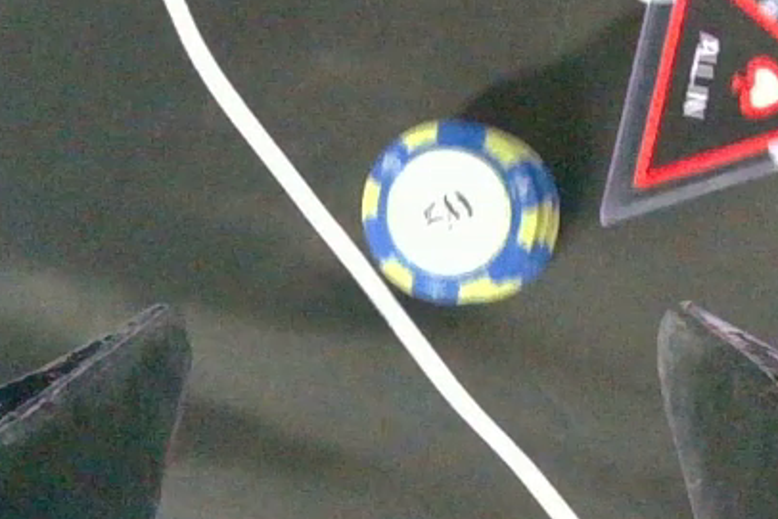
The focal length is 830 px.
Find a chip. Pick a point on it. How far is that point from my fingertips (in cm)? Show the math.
Where the fingertips would meet: pixel (418, 322), depth ≈ 14.9 cm
Chip: pixel (458, 211), depth ≈ 18.5 cm
Forward = object depth − fingertip depth = 18.5 − 14.9 = 3.6 cm
Right of the fingertips ≈ 0.9 cm
Down from the fingertips ≈ -2.0 cm
Total distance = √(forward² + right² + down²) = √(3.6² + 0.9² + (-2.0)²) = 4.2 cm
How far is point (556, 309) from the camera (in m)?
0.202
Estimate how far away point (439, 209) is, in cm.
18.6
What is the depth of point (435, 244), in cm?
18.7
